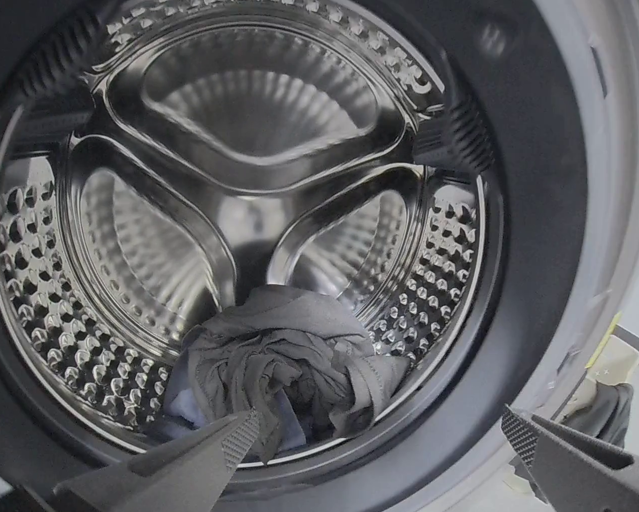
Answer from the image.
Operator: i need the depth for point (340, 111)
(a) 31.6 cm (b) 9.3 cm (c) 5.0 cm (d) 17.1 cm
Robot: a
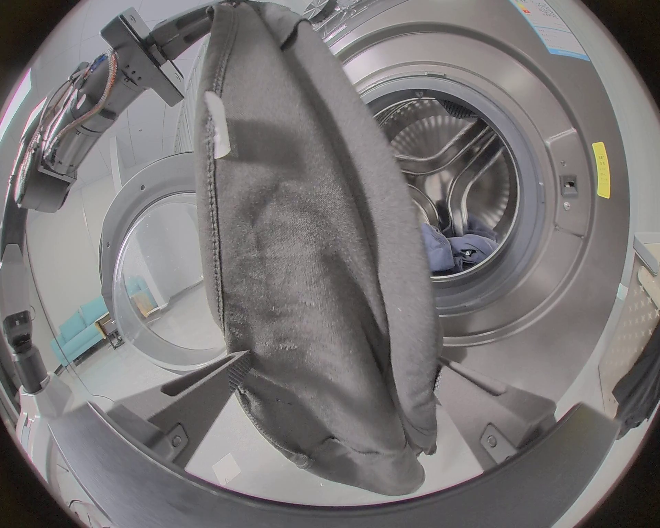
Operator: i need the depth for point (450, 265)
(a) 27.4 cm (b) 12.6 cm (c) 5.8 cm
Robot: a
